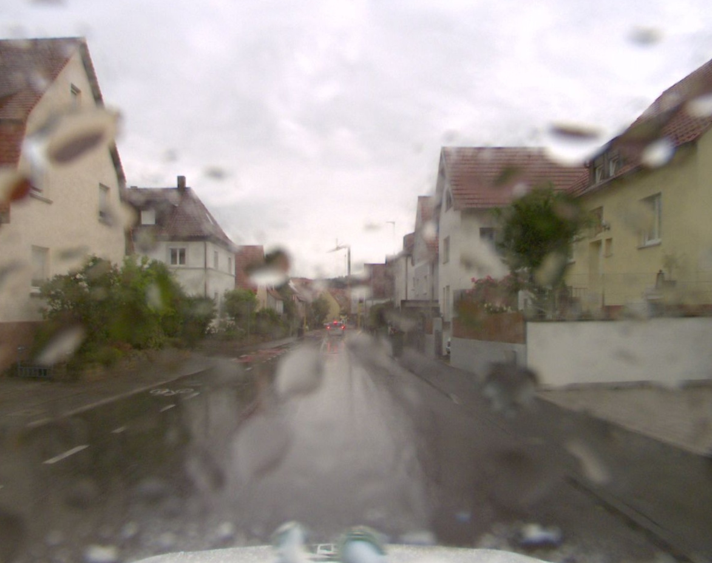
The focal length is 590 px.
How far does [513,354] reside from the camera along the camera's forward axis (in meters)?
12.5

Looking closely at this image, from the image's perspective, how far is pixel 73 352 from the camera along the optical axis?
14993 mm

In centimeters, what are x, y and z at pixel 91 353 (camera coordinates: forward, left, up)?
(1593, 742, -202)

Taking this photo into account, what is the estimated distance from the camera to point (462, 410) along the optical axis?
1007 cm

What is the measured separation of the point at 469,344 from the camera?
17.1 m

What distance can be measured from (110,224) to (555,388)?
1736cm

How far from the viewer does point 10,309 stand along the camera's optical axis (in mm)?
15322

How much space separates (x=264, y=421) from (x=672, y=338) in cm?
838

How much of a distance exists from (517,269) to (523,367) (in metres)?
2.20

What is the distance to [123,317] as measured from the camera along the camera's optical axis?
1660cm

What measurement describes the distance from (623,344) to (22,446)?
15163 millimetres

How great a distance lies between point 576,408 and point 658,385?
3.57m

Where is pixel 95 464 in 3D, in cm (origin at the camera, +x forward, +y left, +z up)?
(1527, 708, -489)

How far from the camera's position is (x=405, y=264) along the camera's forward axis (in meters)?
58.1

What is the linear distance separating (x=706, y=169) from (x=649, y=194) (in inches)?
89.1

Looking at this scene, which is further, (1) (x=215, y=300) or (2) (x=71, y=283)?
(1) (x=215, y=300)

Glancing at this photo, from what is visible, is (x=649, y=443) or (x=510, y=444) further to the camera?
(x=510, y=444)

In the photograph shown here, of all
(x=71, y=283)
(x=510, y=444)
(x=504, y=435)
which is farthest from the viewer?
(x=71, y=283)

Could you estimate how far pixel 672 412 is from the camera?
9.05 m

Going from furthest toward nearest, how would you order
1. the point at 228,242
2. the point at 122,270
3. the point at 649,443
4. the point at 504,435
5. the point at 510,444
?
the point at 228,242, the point at 122,270, the point at 504,435, the point at 510,444, the point at 649,443

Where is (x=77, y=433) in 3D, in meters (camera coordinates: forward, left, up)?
(15.18, 7.52, -4.05)

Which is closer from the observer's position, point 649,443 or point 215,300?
point 649,443

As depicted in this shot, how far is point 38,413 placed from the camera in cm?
1010
